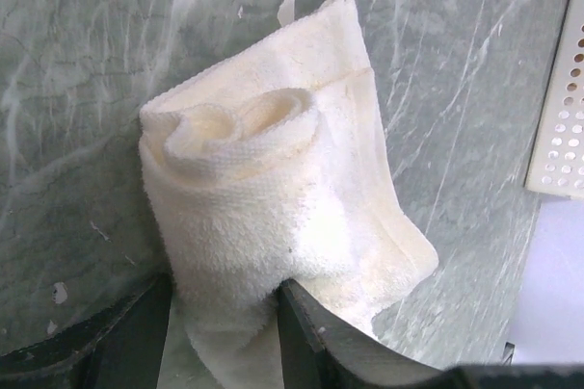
In this wrist-cam shot, is the towel seen at (268, 182) on the left or the right side of the fingers? Answer: right
Along the tool's pointing axis, how far past the tip is the towel seen at (268, 182) (mm)? Just the number. Answer: 6
